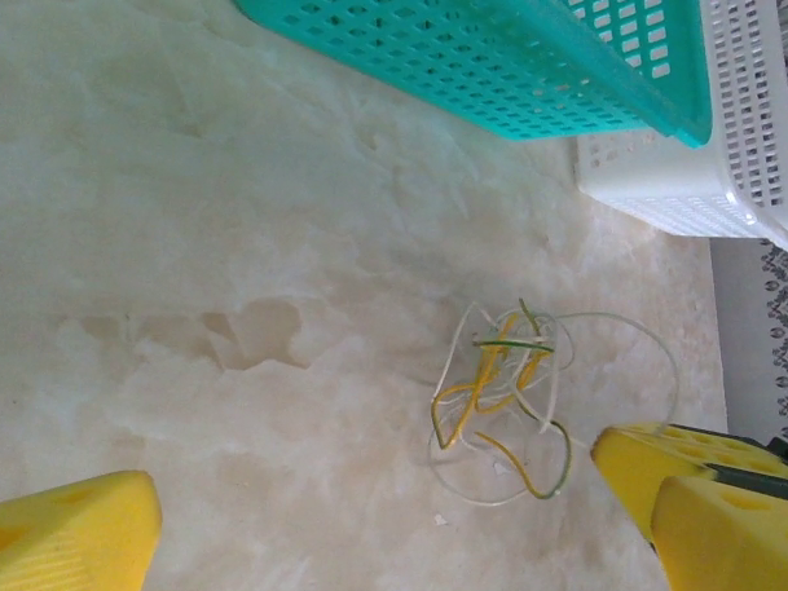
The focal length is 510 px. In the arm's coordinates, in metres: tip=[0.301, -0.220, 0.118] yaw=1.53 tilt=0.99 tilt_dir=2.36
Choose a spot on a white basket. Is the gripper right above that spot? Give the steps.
White basket: pixel (626, 161)
Where the gripper would land: (177, 463)
Offset right in the picture: about 0.256 m
Offset up in the picture: about 0.186 m
Picture right, in the arm's axes = (cos(yaw), sin(yaw)) = (cos(1.53), sin(1.53)) = (0.041, 0.999)
Picture up, in the arm's axes = (-sin(yaw), cos(yaw)) = (-0.999, 0.041)
Move = offset right * picture right + offset up * picture up = 0.256 * (0.041, 0.999) + 0.186 * (-0.999, 0.041) = (-0.175, 0.263) m
Goal = tip + move = (0.301, -0.220) + (-0.175, 0.263) = (0.126, 0.043) m
Length of the move = sqrt((-0.175)^2 + 0.263^2) = 0.316 m
Lined up (within 0.02 m)? 0.316 >= 0.02, so no
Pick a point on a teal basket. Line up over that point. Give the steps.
Teal basket: pixel (527, 67)
Where the gripper would land: (177, 463)
Offset right in the picture: about 0.095 m
Offset up in the picture: about 0.156 m
Picture right, in the arm's axes = (cos(yaw), sin(yaw)) = (cos(1.53), sin(1.53)) = (0.041, 0.999)
Picture up, in the arm's axes = (-sin(yaw), cos(yaw)) = (-0.999, 0.041)
Move = offset right * picture right + offset up * picture up = 0.095 * (0.041, 0.999) + 0.156 * (-0.999, 0.041) = (-0.152, 0.101) m
Goal = tip + move = (0.301, -0.220) + (-0.152, 0.101) = (0.149, -0.119) m
Length of the move = sqrt((-0.152)^2 + 0.101^2) = 0.182 m
Lined up before moving (within 0.02 m)? 0.182 >= 0.02, so no
